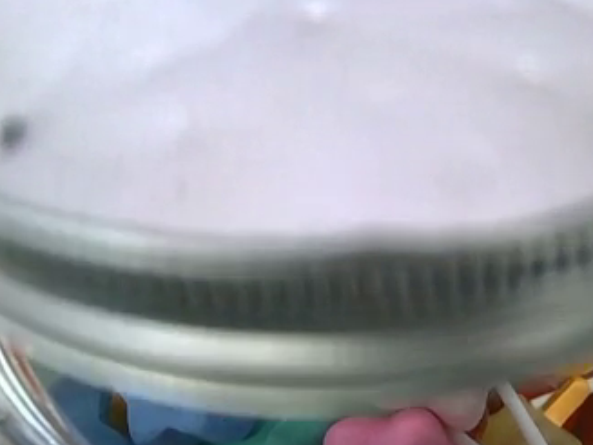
What's the depth of point <115, 73> in this frame?
Answer: Roughly 2.6 inches
I'd like the distance from the camera to point <78, 226>.
Answer: Roughly 2.3 inches
What distance separates point <40, 97> from the camera?
Answer: Roughly 2.6 inches
How far is point <133, 86> from where the picture was taken?
Answer: Roughly 2.5 inches
